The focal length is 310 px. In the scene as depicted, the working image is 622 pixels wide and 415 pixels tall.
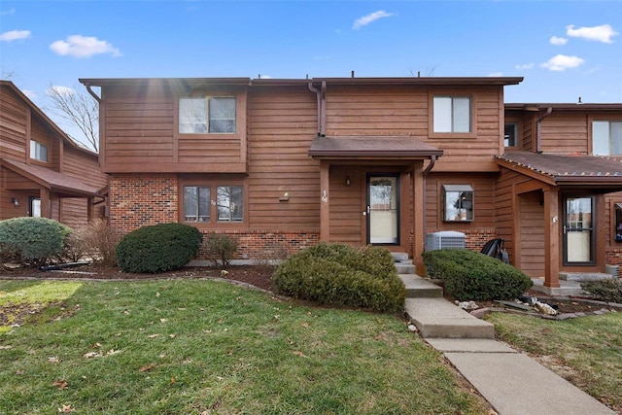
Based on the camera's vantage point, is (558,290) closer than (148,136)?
Yes

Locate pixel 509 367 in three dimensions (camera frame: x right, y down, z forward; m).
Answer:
(2.05, 1.65, 3.17)

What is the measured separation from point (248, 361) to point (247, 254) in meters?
5.82

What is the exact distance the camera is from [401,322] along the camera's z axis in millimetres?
4410

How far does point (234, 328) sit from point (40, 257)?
22.4 feet

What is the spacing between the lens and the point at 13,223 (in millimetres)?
7516

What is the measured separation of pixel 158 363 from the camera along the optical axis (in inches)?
117

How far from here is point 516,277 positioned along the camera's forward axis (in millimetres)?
5711

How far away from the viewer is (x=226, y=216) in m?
8.93

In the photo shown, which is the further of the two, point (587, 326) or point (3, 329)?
point (587, 326)

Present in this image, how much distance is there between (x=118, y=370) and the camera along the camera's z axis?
9.29 feet

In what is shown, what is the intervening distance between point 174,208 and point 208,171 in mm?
1468

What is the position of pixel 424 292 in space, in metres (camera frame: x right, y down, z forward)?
(2.07, 1.55, 5.64)

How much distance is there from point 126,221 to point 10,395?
694cm

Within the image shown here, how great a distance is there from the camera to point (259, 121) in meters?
8.97

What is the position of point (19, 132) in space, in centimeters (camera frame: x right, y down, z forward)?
(-1146, -295, 1212)

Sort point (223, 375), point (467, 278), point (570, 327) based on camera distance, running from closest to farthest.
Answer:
point (223, 375) → point (570, 327) → point (467, 278)

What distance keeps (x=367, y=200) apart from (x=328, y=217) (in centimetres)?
186

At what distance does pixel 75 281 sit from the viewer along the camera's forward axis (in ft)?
20.5

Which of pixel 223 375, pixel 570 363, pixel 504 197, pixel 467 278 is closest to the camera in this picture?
pixel 223 375

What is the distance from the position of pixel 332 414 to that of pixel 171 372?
5.02 feet

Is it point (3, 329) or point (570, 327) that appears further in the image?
point (570, 327)

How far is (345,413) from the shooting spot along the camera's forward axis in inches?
90.7
